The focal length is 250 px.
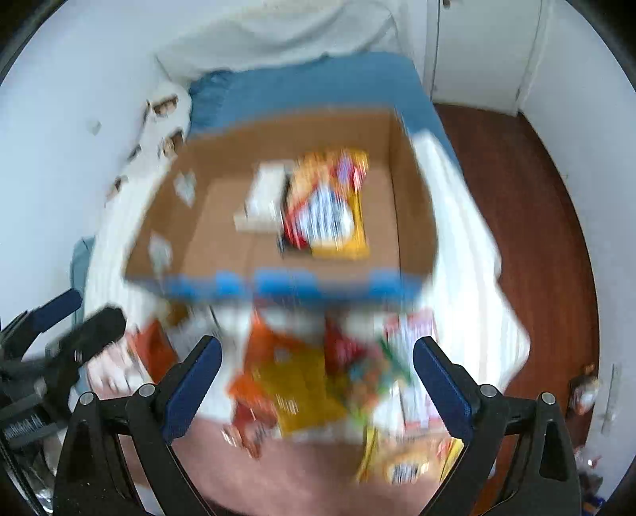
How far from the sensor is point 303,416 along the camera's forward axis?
23.8 centimetres

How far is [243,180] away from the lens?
0.373 m

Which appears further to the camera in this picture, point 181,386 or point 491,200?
point 491,200

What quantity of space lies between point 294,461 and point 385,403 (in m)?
0.133

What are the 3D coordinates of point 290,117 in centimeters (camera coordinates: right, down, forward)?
(-3.5, -20.4, 29.0)

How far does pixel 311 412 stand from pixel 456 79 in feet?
6.283

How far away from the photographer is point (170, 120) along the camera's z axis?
0.921 meters

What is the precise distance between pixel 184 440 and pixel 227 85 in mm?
1523

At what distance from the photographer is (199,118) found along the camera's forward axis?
0.983 meters

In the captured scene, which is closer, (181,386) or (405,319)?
(181,386)

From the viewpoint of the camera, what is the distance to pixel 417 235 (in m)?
0.222

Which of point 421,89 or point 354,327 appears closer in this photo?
point 354,327

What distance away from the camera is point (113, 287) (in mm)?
358

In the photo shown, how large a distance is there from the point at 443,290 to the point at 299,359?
175 millimetres

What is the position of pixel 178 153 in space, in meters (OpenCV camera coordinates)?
(-0.214, -0.177, 0.309)

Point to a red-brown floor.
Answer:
(528, 222)

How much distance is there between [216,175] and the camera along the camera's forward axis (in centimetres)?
38.5

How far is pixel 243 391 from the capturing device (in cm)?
25.3
